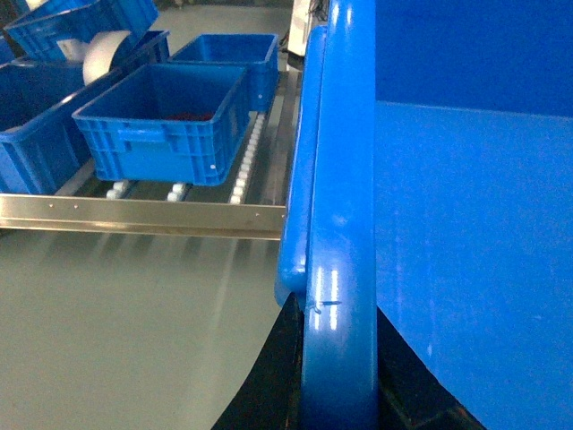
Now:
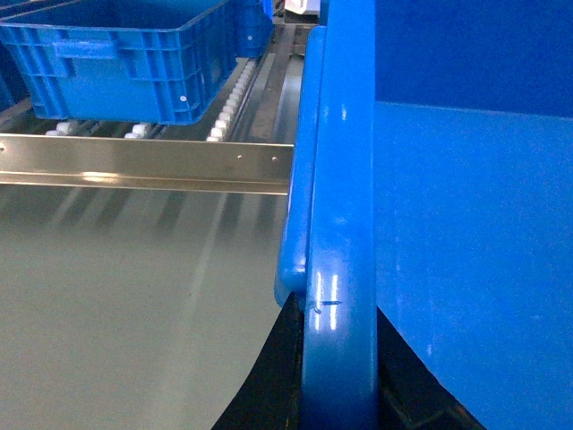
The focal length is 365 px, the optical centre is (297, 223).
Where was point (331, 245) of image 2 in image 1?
moved
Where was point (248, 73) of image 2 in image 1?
[259, 127]
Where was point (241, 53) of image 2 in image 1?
[253, 109]
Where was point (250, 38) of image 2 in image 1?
[260, 96]
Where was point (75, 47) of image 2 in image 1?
[135, 133]
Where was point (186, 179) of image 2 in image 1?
[215, 229]
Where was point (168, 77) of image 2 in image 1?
[202, 153]
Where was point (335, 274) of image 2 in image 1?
moved
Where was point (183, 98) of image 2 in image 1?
[213, 167]
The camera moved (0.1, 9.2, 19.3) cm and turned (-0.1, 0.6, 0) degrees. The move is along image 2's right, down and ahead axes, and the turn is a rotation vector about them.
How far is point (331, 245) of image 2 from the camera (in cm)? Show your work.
Same point in image 1: it moved, so can't triangulate
Depth by eye ~ 8.0 cm
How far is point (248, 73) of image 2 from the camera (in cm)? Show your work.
Same point in image 1: (259, 127)
Lens distortion: small
Without the rotation = (259, 127) rotated by (0.1, -0.6, 0) degrees = (255, 126)
Disparity in y = 126 - 73 = 53 px
Pixels from centre = 126 - 223 = -97 px
Depth = (focal length * move down - pixels from centre * move ahead) / disparity = (365 * 9.2 - (-97) * 19.3) / 53 = (3358 - (-1872.1)) / 53 = 5230.1 / 53 = 98.7 cm
